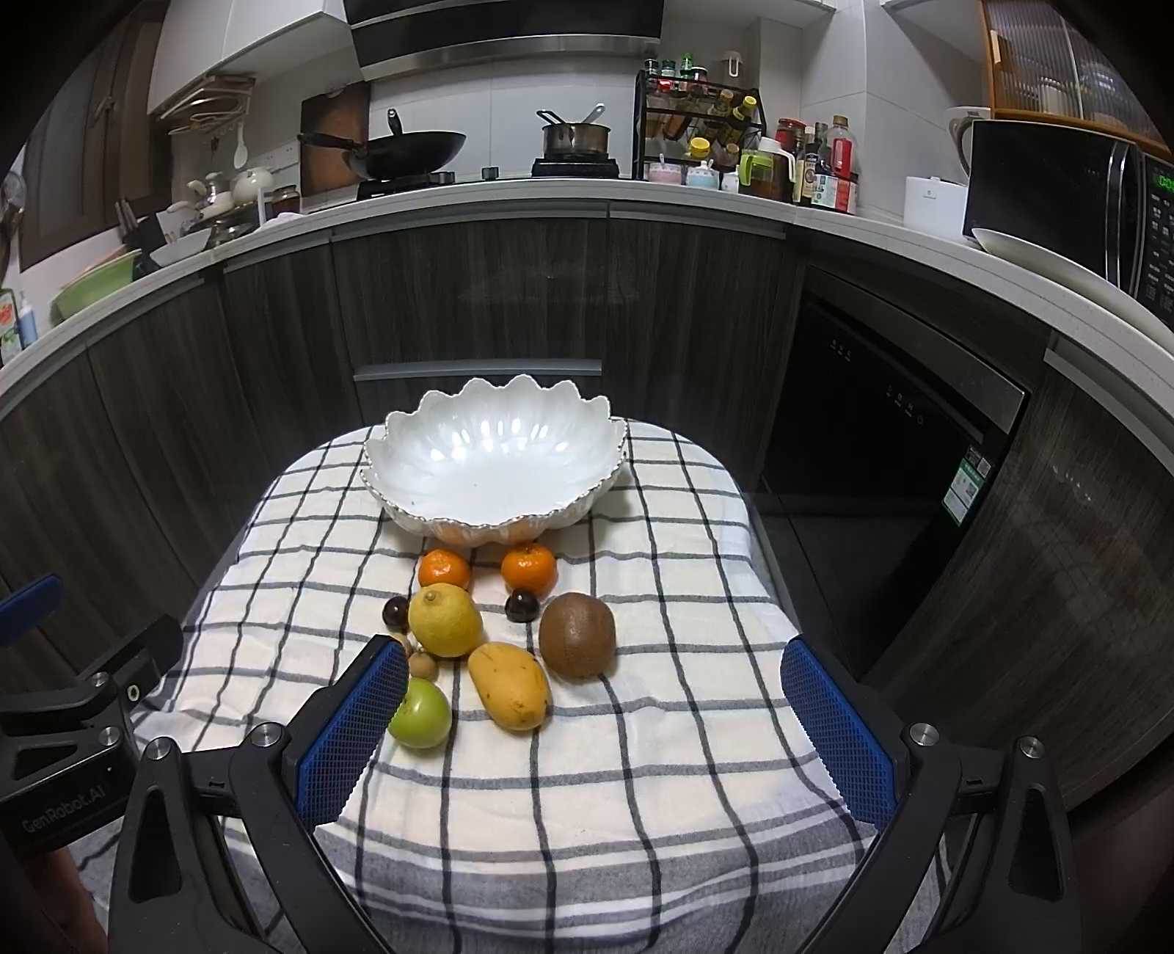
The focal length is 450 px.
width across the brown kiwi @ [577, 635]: 5.6 centimeters
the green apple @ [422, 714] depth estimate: 25.2 centimeters
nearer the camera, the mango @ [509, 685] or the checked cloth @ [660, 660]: the mango
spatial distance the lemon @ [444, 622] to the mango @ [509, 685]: 6.5 centimeters
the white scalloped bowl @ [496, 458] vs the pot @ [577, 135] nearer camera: the white scalloped bowl
